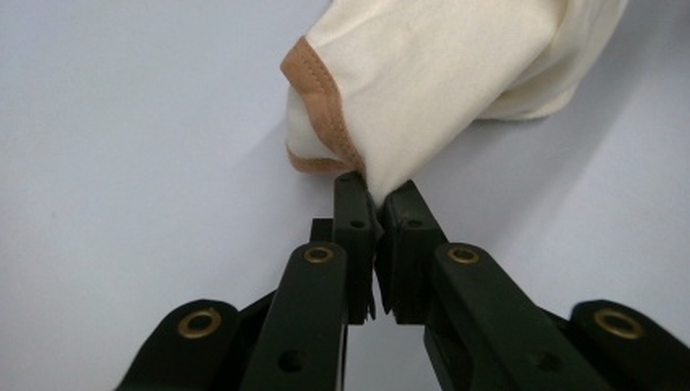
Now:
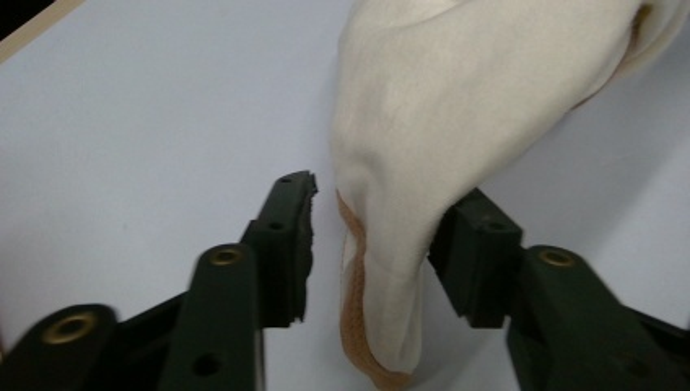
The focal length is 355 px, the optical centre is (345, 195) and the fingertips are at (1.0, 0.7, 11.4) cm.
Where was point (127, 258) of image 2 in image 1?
[57, 250]
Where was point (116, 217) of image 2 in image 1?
[42, 205]
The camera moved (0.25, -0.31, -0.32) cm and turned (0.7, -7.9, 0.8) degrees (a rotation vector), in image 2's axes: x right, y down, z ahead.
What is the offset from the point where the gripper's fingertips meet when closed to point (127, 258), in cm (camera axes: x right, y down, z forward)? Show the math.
Same point in image 1: (57, 250)
Lens distortion: small
Corrected for the turn = (57, 250) rotated by (-0.7, 7.9, -0.8) degrees = (131, 252)
Shift in y = 252 - 258 = -6 px, too small to triangulate
Depth ~ 16.6 cm
Right of the camera = (x - centre x) * depth / focal length = (127 - 345) * 16.6 / 355 = -10.2 cm
Down from the camera = (y - centre y) * depth / focal length = (258 - 195) * 16.6 / 355 = 2.9 cm
Offset = (right, down, depth) - fingertips = (-10.2, 2.9, 16.6) - (1.0, 0.7, 11.4) = (-11.2, 2.2, 5.2) cm
Is that point where the fingertips would close? no
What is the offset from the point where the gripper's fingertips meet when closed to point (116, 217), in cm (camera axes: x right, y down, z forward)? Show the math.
Same point in image 1: (42, 205)
Lens distortion: small
Corrected for the turn = (42, 205) rotated by (-0.7, 7.9, -0.8) degrees = (118, 212)
Shift in y = 212 - 217 = -5 px, too small to triangulate
Depth ~ 17.9 cm
Right of the camera ~ -11.7 cm
Down from the camera ~ 1.1 cm
Offset = (right, down, depth) - fingertips = (-11.7, 1.1, 17.9) - (1.0, 0.7, 11.4) = (-12.7, 0.4, 6.5) cm
Is that point where the fingertips would close? no
